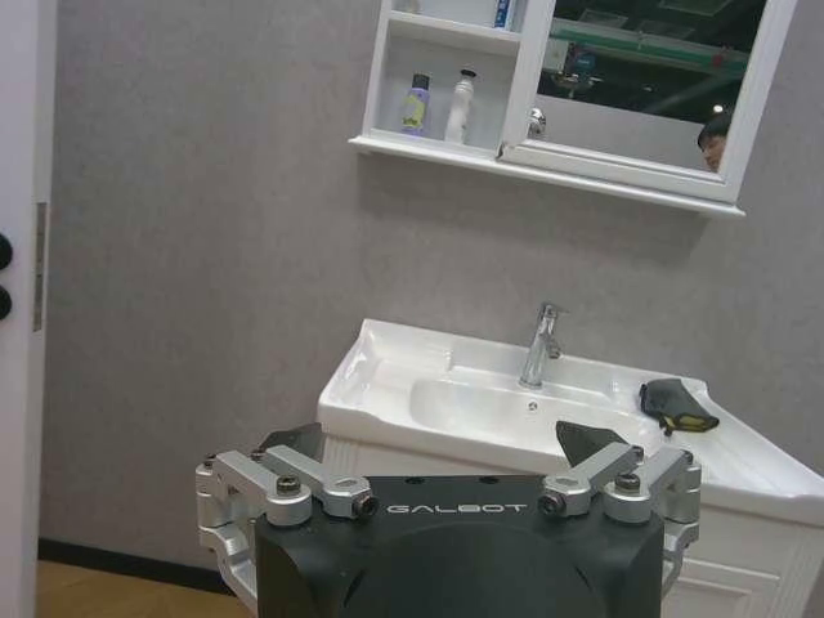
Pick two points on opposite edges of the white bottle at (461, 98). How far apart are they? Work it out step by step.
Actual size ≈ 14.1 cm
Edges: (454, 141), (467, 70)
Apparent size = sqrt((467 - 454)^2 + (141 - 70)^2) = 72 px
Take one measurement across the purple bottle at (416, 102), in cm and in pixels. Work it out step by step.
Actual size ≈ 12.1 cm
Edges: (411, 135), (421, 73)
Apparent size = sqrt((421 - 411)^2 + (135 - 73)^2) = 63 px
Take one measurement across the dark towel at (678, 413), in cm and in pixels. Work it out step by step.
Actual size ≈ 13.5 cm
Edges: (649, 383), (696, 432)
Apparent size = sqrt((696 - 649)^2 + (432 - 383)^2) = 68 px
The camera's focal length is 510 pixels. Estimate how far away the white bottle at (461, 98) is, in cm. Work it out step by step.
Depth = focal length * actual size / apparent size = 510 * 14.1 / 72 = 99.9 cm
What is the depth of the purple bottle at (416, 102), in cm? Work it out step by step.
Depth = focal length * actual size / apparent size = 510 * 12.1 / 63 = 98.0 cm
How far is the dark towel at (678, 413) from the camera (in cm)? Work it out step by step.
Depth = focal length * actual size / apparent size = 510 * 13.5 / 68 = 101.2 cm
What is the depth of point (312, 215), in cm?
114.5
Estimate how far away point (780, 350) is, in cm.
115.5
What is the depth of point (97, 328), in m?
1.229
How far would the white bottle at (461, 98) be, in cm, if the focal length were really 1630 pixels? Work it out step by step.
Depth = focal length * actual size / apparent size = 1630 * 14.1 / 72 = 319.2 cm
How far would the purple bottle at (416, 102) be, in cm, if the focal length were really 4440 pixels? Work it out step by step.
Depth = focal length * actual size / apparent size = 4440 * 12.1 / 63 = 852.8 cm
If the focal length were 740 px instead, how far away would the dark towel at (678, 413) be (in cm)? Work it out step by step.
Depth = focal length * actual size / apparent size = 740 * 13.5 / 68 = 146.9 cm
